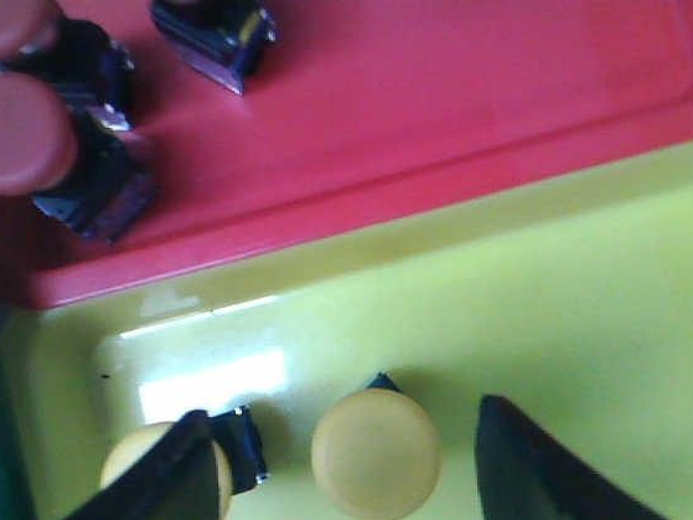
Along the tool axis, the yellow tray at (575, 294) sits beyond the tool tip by 136 mm.
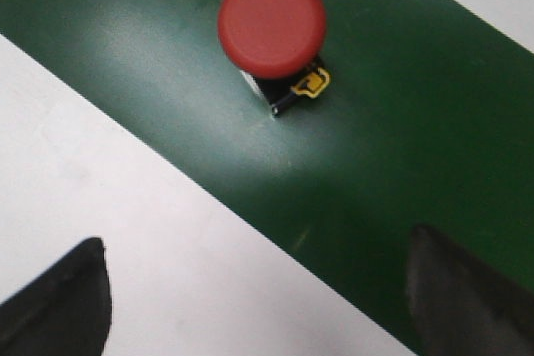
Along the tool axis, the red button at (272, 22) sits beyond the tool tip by 61 mm.
